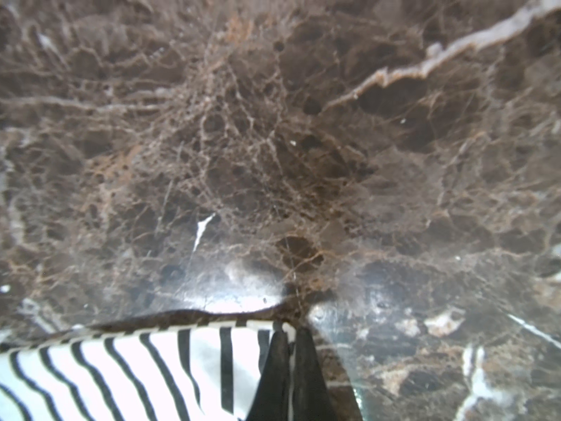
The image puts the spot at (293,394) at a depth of 7.3 cm.
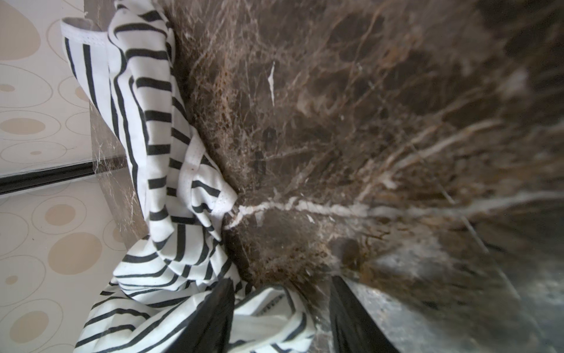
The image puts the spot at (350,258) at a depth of 9.5 cm.
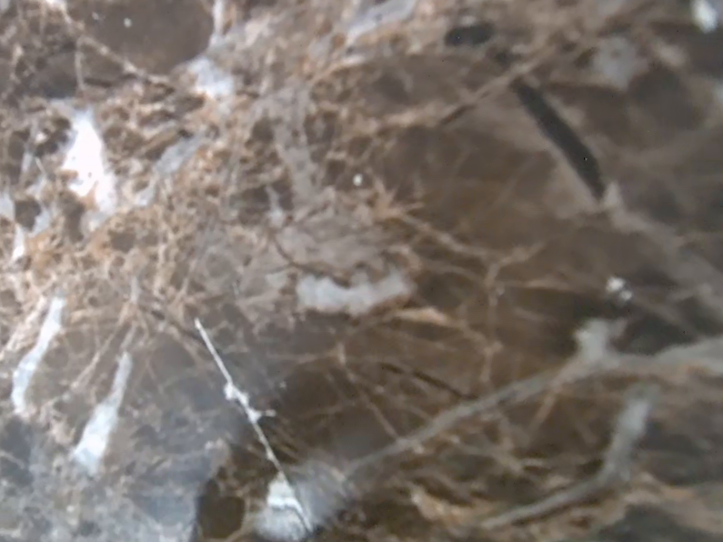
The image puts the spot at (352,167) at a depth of 8.6 cm.
